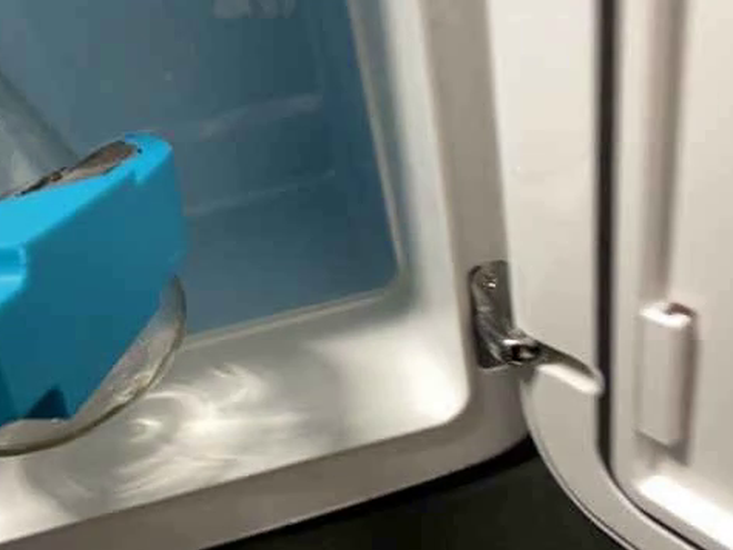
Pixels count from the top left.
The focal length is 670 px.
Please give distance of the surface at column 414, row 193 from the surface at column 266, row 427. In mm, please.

89 millimeters

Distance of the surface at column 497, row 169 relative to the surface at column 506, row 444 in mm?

95 millimeters

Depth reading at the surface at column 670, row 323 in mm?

138 millimeters

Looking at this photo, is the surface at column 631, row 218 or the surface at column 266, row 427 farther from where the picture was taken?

the surface at column 266, row 427

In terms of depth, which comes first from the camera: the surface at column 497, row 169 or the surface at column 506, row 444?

the surface at column 497, row 169

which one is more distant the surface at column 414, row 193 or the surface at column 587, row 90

the surface at column 414, row 193

